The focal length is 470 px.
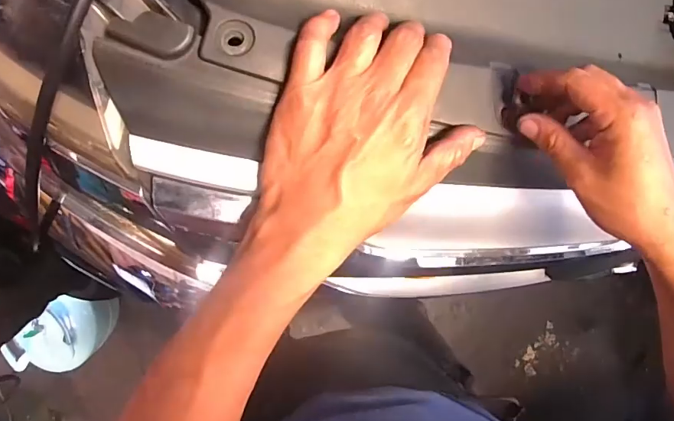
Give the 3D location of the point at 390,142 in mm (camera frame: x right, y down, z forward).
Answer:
(28, -36, 245)

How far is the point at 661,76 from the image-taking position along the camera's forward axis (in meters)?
0.38

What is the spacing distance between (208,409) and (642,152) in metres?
0.29

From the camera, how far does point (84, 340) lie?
2.878ft

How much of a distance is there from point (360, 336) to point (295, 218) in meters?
0.43

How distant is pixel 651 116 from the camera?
22.5 cm

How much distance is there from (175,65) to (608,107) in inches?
9.65

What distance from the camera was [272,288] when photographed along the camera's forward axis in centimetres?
24.9

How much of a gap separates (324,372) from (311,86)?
416mm

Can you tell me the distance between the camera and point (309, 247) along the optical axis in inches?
9.75

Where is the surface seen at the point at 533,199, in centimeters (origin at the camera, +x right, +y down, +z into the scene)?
(17.4, -1.0, 39.2)

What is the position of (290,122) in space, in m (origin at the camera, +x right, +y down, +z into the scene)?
(-0.025, -0.047, 0.248)

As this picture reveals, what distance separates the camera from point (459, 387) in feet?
1.71

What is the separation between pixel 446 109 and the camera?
283 mm

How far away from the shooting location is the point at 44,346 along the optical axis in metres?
0.81

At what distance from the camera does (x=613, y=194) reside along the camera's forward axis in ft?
0.79
